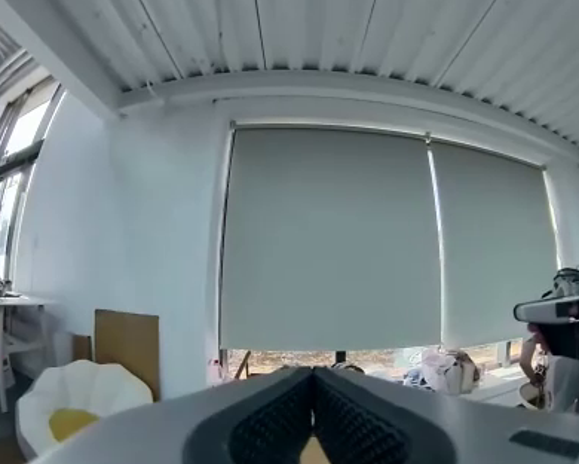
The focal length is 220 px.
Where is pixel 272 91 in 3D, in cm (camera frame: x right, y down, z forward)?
(-14.6, -109.6, 162.4)

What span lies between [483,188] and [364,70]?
1465mm

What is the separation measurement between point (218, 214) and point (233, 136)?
721 mm

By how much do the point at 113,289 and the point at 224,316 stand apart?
34.95 inches

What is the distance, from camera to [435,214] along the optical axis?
5.233ft

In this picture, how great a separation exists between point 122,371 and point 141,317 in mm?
415

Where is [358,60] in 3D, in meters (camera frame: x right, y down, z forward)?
(0.497, -1.337, 1.469)

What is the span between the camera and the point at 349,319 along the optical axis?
1.475 m

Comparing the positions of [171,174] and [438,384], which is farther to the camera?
[171,174]

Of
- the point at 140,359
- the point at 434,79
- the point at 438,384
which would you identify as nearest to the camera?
the point at 438,384

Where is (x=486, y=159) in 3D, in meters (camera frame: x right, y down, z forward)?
(1.873, -0.756, 1.673)

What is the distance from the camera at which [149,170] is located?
1.620 metres

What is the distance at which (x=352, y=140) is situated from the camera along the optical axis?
5.805ft

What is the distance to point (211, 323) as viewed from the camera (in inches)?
56.62

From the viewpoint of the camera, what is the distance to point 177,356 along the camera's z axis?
131.0 centimetres

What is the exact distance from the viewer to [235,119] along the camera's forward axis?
5.916 ft

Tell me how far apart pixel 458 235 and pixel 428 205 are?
1.174ft

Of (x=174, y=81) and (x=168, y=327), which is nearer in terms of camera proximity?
(x=168, y=327)

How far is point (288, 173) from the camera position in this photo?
173.8cm

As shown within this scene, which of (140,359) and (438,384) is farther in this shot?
(140,359)

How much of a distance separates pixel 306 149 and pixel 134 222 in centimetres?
144.3

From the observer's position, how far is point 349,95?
5.271ft

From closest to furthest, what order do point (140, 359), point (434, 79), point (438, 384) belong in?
point (438, 384), point (140, 359), point (434, 79)
